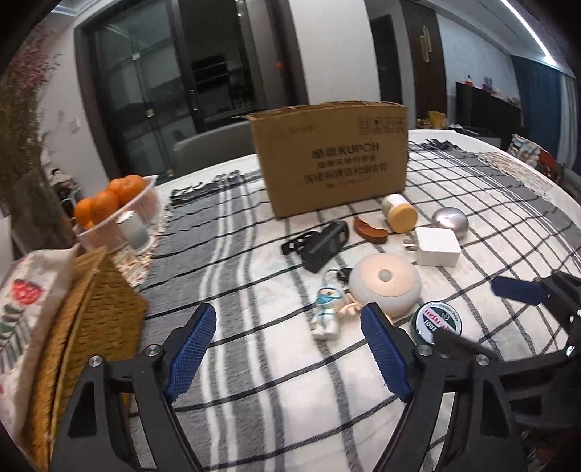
Prompt: How much extra depth does the surface at (413,134) have over the surface at (294,160)? (in cm)
Response: 38

Prompt: Using depth, how far is the surface at (321,340) from the surface at (281,387)? (in cm)
Response: 5

Prompt: Distance of the figurine located at (328,315) from the lens? (in cm)
Response: 18

Prompt: Depth to the surface at (321,340), please. (in cm)
Response: 18

Prompt: From the surface at (313,275), how far is the figurine located at (328,315)? (in cm)
Response: 7

